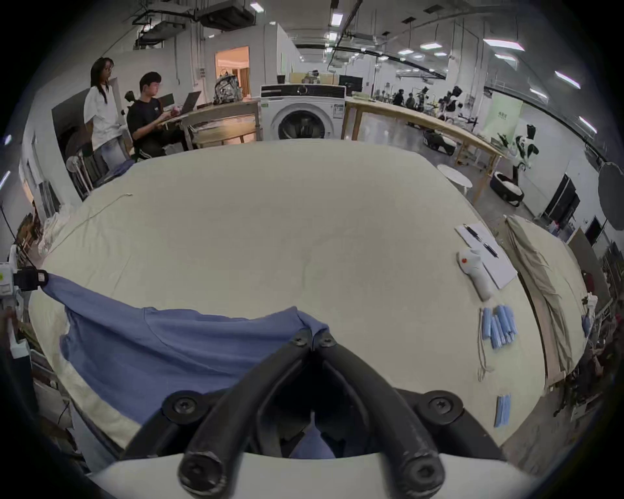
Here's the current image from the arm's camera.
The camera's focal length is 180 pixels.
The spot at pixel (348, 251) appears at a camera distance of 34.7 centimetres.
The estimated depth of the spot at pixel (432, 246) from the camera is 36.5 centimetres.
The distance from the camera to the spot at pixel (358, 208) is 43.5 centimetres.
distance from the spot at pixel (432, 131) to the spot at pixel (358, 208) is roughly 409.2 centimetres
